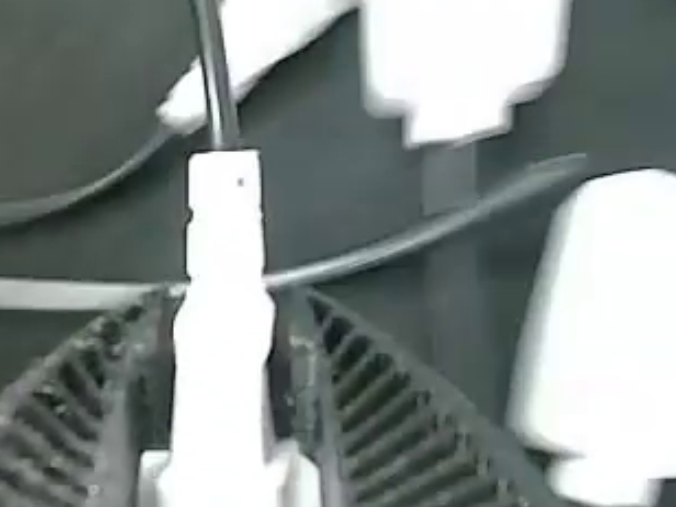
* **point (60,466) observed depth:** 0.097 metres
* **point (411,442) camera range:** 0.104 metres
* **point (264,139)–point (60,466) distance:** 0.110 metres
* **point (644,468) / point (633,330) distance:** 0.023 metres
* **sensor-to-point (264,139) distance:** 0.197 metres
